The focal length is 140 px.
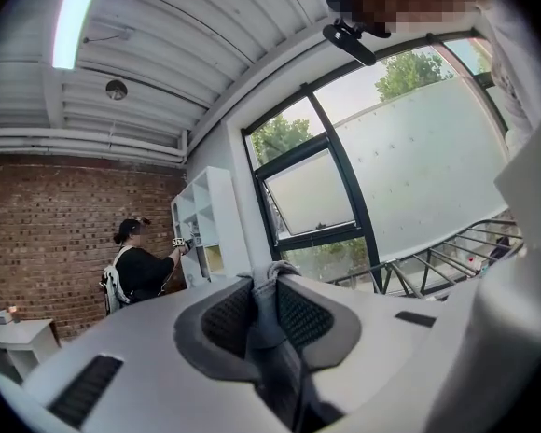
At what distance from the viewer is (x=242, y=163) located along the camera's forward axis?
4.848 ft

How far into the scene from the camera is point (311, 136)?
1.25 metres

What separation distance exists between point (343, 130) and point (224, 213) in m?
1.29

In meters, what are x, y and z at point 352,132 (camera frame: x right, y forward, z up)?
(0.732, 1.034, 0.733)

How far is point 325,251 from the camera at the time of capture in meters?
1.30

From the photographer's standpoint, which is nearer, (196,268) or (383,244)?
(383,244)

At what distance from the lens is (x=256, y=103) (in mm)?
1262

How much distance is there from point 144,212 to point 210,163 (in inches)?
42.10

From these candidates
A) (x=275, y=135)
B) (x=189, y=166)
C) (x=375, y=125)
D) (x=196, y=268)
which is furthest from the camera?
(x=189, y=166)

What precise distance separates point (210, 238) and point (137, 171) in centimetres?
148.4

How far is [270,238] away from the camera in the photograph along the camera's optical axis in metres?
1.49

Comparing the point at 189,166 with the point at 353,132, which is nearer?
the point at 353,132

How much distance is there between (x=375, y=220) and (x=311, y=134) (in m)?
0.98

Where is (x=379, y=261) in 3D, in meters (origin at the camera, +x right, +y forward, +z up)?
(0.842, 0.933, -0.359)

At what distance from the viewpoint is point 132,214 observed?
1283 millimetres

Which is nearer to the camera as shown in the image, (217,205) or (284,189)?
(217,205)

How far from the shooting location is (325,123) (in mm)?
1060

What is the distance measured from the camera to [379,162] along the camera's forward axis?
0.95 meters

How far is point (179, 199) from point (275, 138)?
1324 mm

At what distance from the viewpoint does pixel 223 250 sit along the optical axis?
103.1 cm

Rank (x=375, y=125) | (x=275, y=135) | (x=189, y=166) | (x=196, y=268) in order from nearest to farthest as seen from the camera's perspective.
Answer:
(x=375, y=125) < (x=275, y=135) < (x=196, y=268) < (x=189, y=166)

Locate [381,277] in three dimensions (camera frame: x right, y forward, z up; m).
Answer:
(0.876, 0.926, -0.492)

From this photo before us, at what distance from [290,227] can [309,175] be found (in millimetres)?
587
